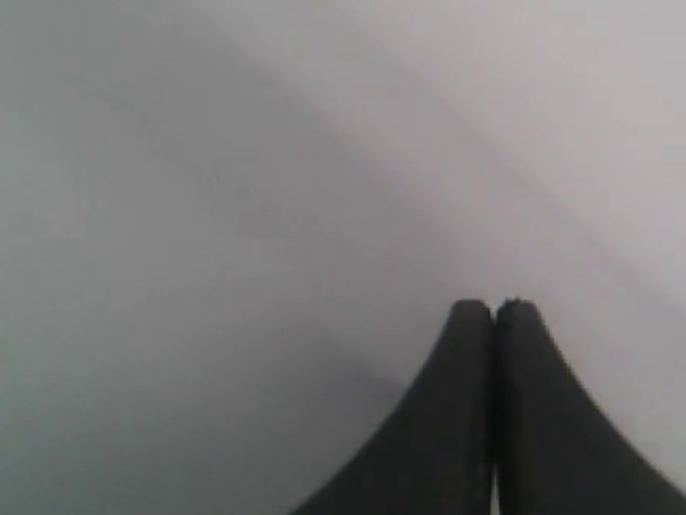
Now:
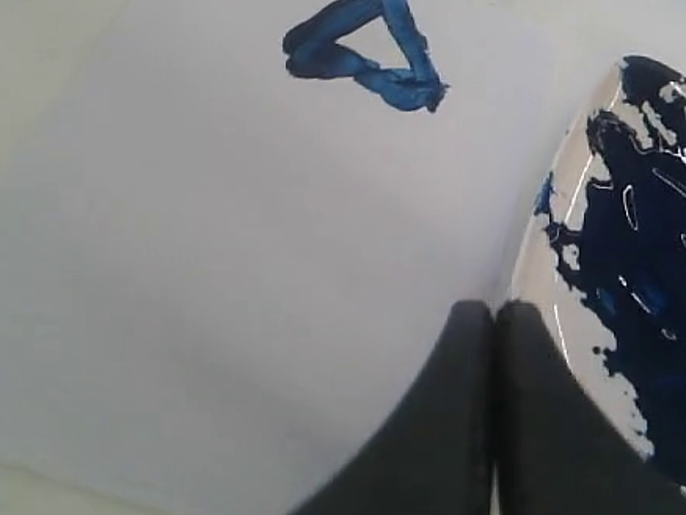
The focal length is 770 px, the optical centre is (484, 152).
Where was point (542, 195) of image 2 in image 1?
out of view
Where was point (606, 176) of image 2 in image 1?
out of view
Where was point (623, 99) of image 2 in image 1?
out of view
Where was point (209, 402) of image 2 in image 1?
hidden
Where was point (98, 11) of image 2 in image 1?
out of view
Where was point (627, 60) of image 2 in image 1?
out of view
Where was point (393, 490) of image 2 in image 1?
on the gripper
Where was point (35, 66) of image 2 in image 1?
out of view
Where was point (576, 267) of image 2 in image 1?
out of view
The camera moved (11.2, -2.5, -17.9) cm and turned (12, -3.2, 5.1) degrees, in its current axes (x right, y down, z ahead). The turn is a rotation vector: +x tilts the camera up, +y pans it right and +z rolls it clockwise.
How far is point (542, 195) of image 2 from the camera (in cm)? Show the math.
Match in image 1: out of view, so can't triangulate
Estimated depth ≈ 37.6 cm
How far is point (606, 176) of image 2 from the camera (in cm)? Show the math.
Match in image 1: out of view, so can't triangulate
Estimated depth ≈ 41.0 cm
